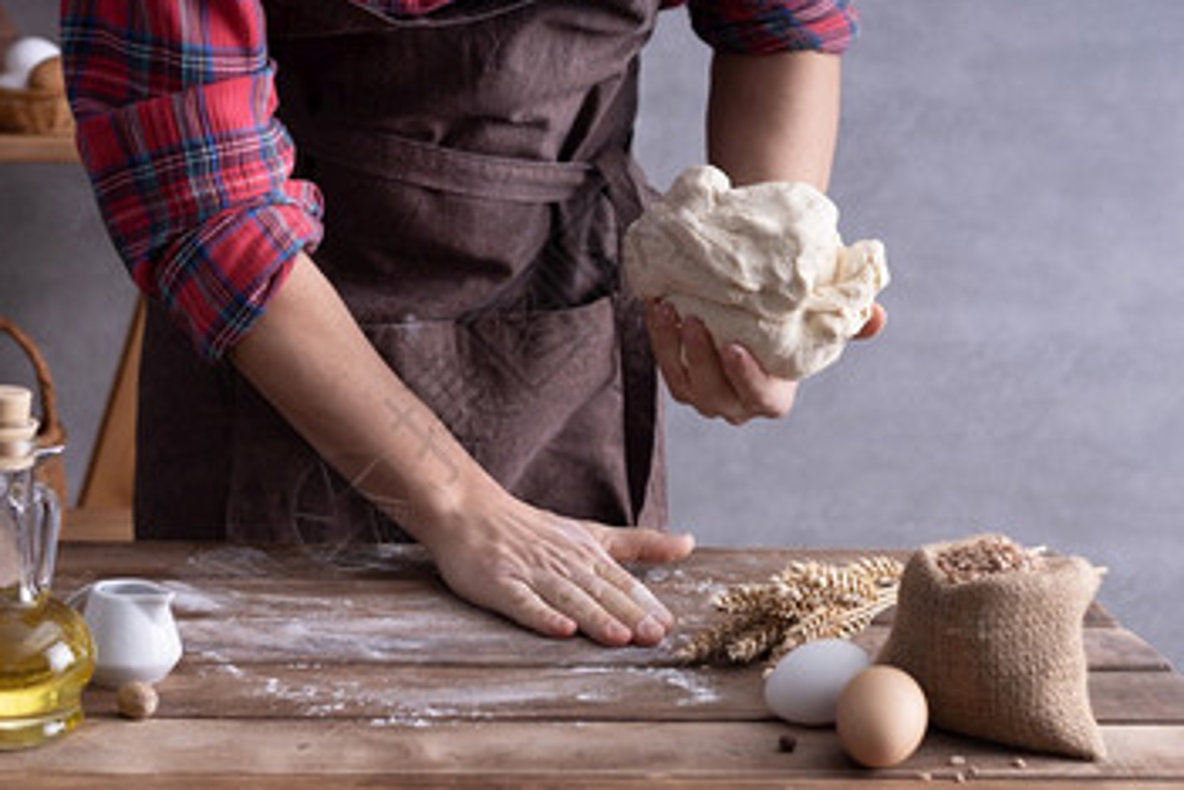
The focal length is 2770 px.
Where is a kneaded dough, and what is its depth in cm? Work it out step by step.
Location: (757, 268)
Edges: (635, 221), (868, 315)
Size in pixels = √((868 − 635)² + (315 − 221)²) = 251 px
Physical size ≈ 14.6 cm
Depth = focal length × physical size / size in pixels = 2770 × 14.6 / 251 = 161.1 cm
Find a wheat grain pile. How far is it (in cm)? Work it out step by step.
Location: (797, 609)
Edges: (679, 653), (902, 572)
Size in pixels = √((902 − 679)² + (653 − 572)²) = 237 px
Physical size ≈ 13.2 cm
Depth = focal length × physical size / size in pixels = 2770 × 13.2 / 237 = 154.3 cm
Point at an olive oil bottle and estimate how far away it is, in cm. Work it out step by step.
Location: (5, 602)
Edges: (1, 747), (11, 386)
Size in pixels = √((11 − 1)² + (747 − 386)²) = 361 px
Physical size ≈ 17.9 cm
Depth = focal length × physical size / size in pixels = 2770 × 17.9 / 361 = 137.3 cm
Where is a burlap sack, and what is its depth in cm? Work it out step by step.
Location: (1000, 649)
Edges: (905, 575), (1104, 744)
Size in pixels = √((1104 − 905)² + (744 − 575)²) = 261 px
Physical size ≈ 13.2 cm
Depth = focal length × physical size / size in pixels = 2770 × 13.2 / 261 = 140.1 cm
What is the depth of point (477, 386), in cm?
180.6
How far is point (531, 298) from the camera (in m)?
1.856
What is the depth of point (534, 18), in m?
1.743
